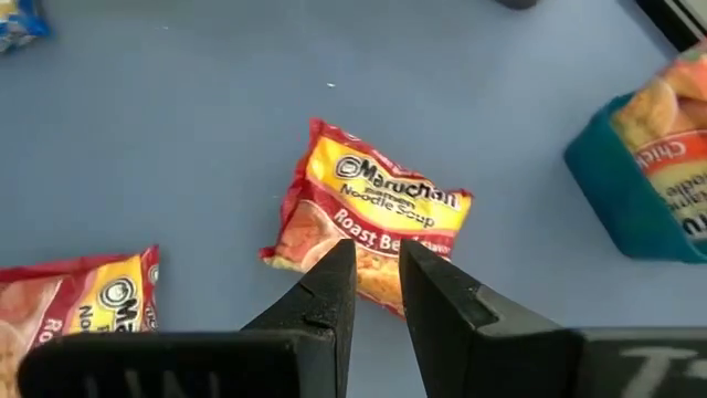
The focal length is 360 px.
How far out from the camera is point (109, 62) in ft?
1.096

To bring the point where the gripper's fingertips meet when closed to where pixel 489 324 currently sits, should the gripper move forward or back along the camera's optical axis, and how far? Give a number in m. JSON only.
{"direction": "back", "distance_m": 0.049}

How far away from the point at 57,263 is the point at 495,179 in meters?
0.339

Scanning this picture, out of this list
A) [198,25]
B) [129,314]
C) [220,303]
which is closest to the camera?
[129,314]

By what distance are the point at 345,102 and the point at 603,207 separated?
9.02 inches

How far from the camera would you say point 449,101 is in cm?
32.8

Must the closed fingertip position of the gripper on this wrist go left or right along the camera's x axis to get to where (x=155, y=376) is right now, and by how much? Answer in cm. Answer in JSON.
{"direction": "left", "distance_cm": 3.1}

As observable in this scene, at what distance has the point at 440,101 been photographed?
1.074 feet

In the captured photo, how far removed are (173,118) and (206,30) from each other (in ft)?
0.322

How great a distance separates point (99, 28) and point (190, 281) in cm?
26.5

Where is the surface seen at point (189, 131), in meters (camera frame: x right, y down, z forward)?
(-0.140, -0.060, 0.314)

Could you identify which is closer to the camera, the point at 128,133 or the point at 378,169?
the point at 378,169

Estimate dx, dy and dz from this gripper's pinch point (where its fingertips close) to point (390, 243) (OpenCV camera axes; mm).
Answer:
(15, 10, 132)

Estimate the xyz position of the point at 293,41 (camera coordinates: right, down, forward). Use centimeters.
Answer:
(-5.5, -15.2, 34.5)

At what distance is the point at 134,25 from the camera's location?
34.8cm

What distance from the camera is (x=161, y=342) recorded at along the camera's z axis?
1.43 inches

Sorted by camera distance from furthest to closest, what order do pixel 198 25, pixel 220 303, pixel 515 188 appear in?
pixel 198 25
pixel 515 188
pixel 220 303

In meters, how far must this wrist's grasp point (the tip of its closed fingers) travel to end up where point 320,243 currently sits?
0.137

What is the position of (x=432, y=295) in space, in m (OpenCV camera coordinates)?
(0.017, 0.020, 0.077)

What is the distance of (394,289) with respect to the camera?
9.35 inches

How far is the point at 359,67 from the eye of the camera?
337 mm

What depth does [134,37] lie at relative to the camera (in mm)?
343

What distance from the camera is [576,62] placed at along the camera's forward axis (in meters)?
0.343

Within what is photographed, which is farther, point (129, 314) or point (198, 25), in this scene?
point (198, 25)

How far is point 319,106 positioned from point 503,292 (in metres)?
0.216

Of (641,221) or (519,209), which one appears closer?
(641,221)

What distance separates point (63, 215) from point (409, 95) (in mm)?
305
